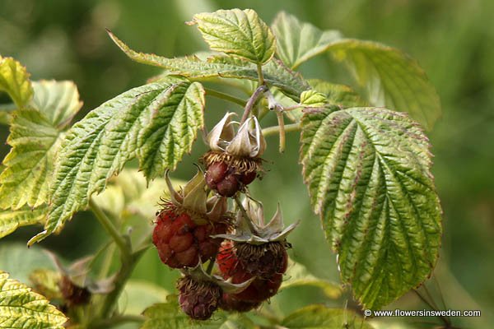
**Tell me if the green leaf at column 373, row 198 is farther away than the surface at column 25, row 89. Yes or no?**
No.

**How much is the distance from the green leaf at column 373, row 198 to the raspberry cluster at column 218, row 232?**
39 mm.

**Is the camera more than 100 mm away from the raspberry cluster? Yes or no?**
Yes.

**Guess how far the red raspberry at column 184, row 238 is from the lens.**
232 mm.

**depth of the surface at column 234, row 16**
246 mm.

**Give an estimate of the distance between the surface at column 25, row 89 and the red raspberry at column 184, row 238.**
73 mm.

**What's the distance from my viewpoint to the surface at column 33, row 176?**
246 mm.

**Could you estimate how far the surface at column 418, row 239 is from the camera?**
219 mm.

